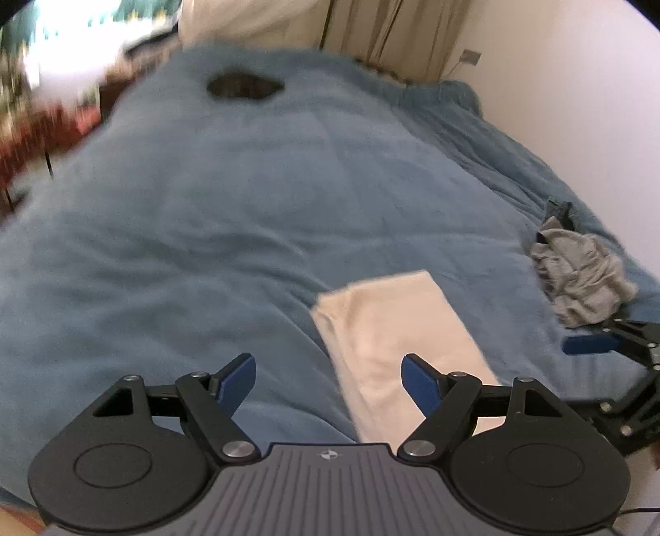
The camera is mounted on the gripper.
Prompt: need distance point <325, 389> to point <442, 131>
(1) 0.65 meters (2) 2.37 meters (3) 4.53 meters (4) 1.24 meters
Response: (4) 1.24 meters

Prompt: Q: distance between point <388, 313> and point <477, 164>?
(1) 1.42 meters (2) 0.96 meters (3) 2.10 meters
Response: (2) 0.96 meters

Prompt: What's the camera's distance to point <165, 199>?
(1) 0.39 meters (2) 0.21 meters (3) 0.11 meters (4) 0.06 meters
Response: (1) 0.39 meters

